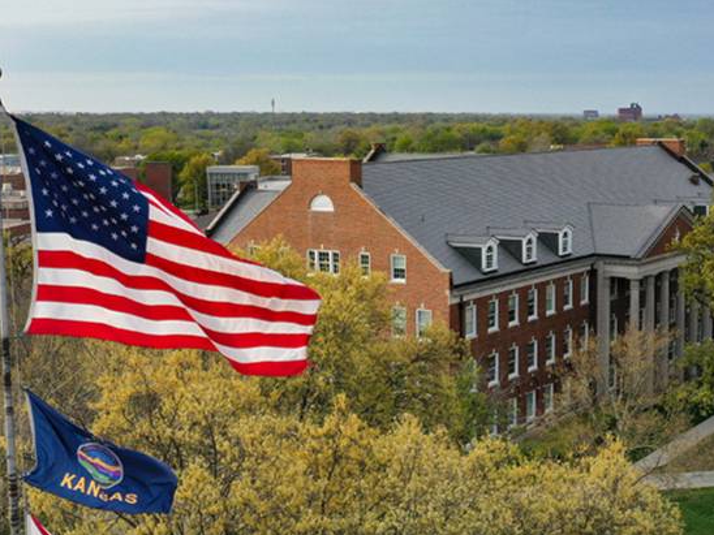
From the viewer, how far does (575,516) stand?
22.9 meters

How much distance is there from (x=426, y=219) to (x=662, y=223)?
1567cm

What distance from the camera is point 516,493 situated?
921 inches

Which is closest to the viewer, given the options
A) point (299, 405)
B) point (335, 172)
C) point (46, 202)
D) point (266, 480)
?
point (46, 202)

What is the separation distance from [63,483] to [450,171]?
1967 inches

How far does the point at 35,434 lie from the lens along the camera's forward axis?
48.4ft

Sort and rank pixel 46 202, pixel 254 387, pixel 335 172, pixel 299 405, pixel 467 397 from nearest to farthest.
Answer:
pixel 46 202, pixel 254 387, pixel 299 405, pixel 467 397, pixel 335 172

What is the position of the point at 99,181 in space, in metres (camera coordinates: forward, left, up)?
(15.30, 3.35, 1.12)

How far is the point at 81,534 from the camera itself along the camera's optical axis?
22067mm

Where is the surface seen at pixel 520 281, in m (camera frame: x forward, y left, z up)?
(58.87, -8.35, -0.73)

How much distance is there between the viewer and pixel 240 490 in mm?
20880

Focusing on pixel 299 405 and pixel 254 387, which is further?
pixel 299 405

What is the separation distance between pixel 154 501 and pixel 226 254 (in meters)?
3.69

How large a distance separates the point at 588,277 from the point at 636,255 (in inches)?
117

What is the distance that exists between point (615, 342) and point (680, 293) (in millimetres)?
13935

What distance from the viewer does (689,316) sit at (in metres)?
74.9

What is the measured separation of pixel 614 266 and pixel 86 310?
5260 cm

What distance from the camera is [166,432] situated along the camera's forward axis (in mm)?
23331

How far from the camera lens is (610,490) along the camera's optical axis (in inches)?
928

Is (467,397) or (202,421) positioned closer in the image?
(202,421)

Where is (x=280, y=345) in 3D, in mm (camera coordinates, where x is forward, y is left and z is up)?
(17413, 1143, -1175)

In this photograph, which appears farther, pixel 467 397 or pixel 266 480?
pixel 467 397

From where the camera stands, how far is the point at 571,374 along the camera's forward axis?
60.2 meters
